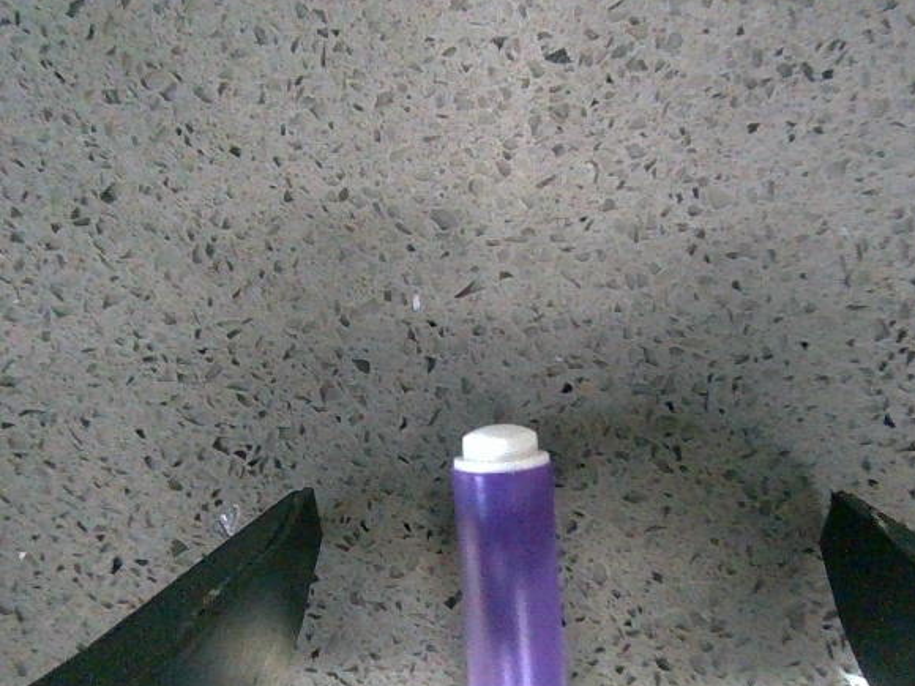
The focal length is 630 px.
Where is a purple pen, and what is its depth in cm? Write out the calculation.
Pixel: (502, 477)
Edge pixels: (462, 593), (558, 587)
Size in pixels = sqrt((558 - 462)^2 + (593 - 587)^2) = 96 px
Real size: about 1.5 cm
Distance = focal length * real size / size in pixels = 630 * 1.5 / 96 = 9.8 cm
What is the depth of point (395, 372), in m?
0.105
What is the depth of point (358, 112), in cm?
10.6
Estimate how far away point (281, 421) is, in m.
0.105
